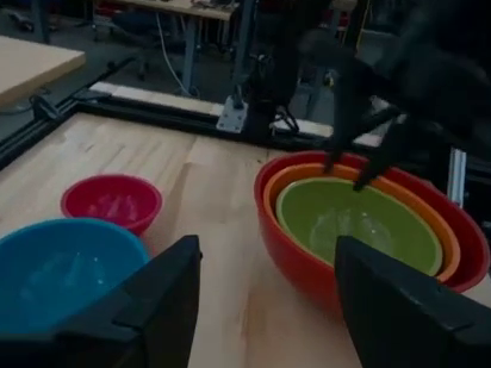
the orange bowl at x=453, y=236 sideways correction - right 23 cm
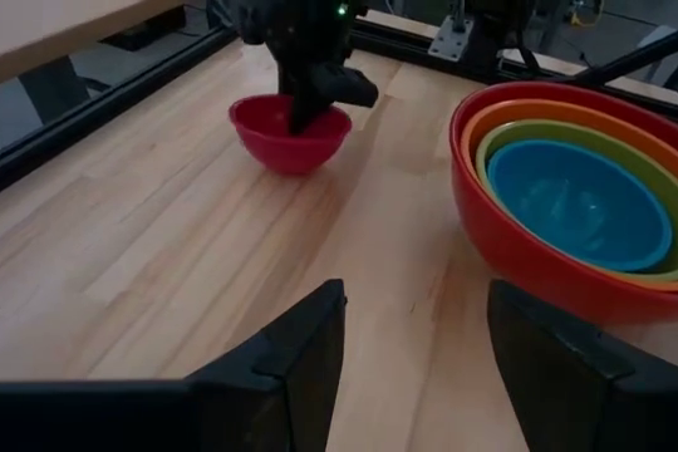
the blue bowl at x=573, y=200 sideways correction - right 17 cm
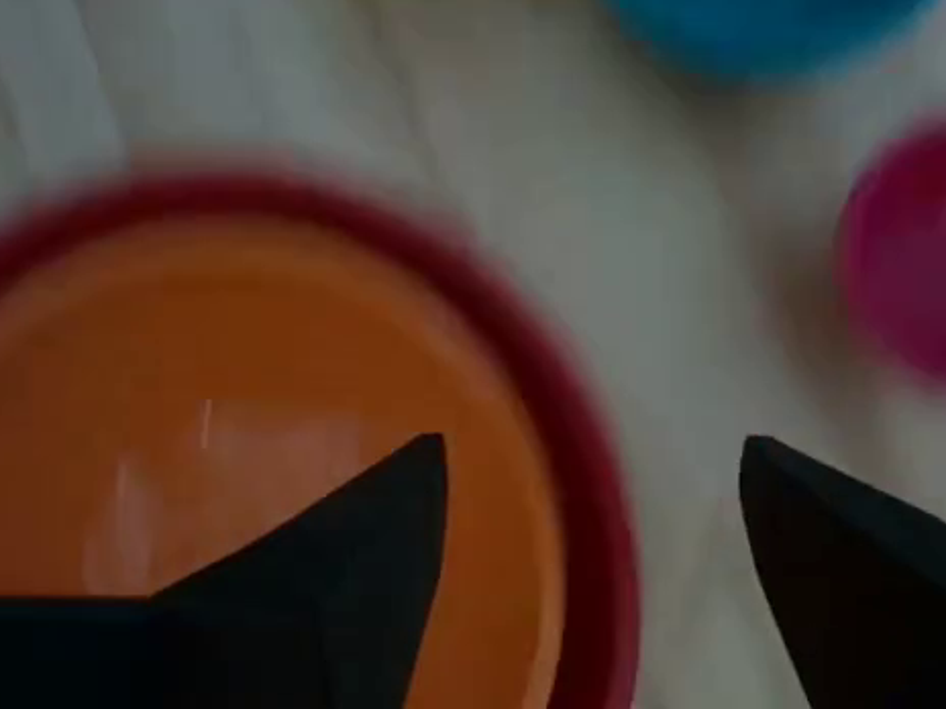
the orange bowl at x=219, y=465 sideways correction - left 12 cm
